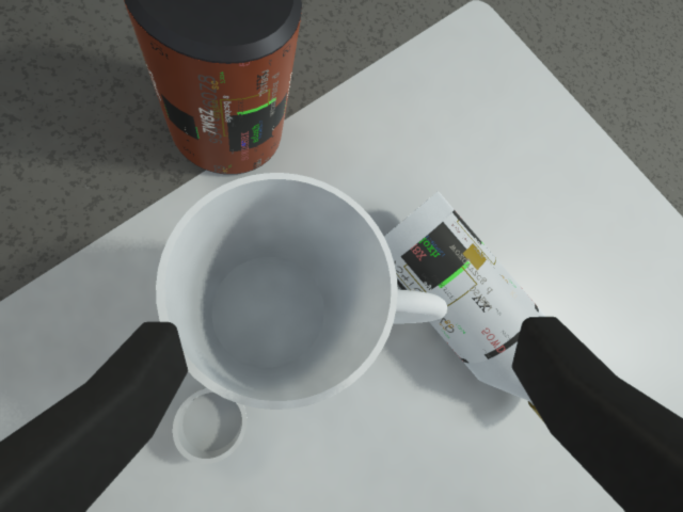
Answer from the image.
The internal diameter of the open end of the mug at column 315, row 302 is 83 mm.
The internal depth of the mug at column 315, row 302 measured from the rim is 101 mm.
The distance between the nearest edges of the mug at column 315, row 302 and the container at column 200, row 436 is 11 mm.
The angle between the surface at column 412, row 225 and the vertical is 65 degrees.
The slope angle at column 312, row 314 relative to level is 0 degrees.
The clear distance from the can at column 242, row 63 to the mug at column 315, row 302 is 50 mm.
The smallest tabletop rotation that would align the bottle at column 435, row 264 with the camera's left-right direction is 48 degrees.
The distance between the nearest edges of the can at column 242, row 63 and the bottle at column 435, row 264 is 92 mm.
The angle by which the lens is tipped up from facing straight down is 20 degrees.
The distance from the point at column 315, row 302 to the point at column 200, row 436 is 99 mm.
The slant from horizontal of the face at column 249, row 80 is 90 degrees.
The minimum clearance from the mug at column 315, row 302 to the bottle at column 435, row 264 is 11 mm.
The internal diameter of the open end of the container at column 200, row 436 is 32 mm.
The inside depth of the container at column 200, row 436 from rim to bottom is 13 mm.
